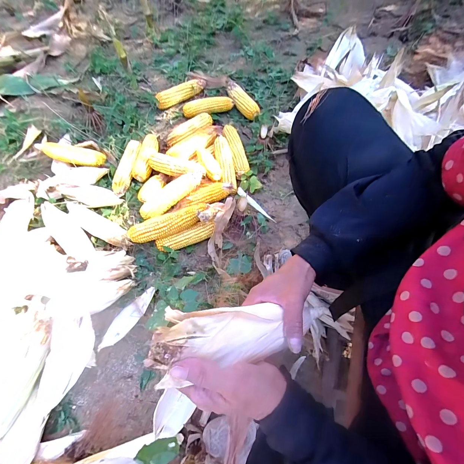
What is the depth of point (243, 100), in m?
0.889
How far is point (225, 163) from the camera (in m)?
0.742
